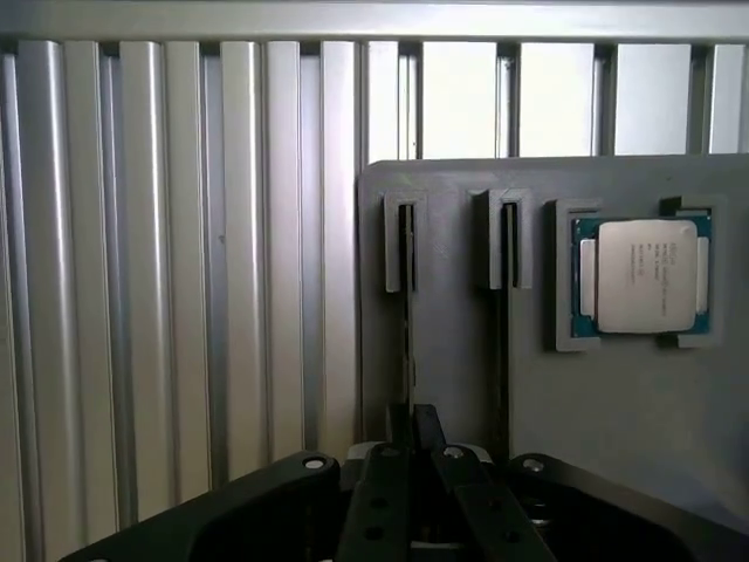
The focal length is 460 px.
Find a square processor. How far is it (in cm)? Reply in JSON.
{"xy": [640, 269], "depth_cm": 17.1}
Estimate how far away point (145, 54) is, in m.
0.18
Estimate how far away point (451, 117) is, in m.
0.19
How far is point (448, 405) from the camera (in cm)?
18.7
